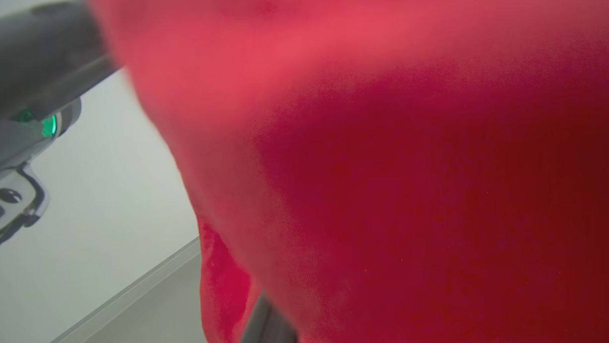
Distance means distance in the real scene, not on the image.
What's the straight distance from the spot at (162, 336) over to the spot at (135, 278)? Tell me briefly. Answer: 7.6 inches or so.
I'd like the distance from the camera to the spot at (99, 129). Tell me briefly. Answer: I'd say 23.9 inches.
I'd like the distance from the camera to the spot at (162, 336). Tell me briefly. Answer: Depth: 25.4 inches.
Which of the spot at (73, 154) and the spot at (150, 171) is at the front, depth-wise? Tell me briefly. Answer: The spot at (73, 154).
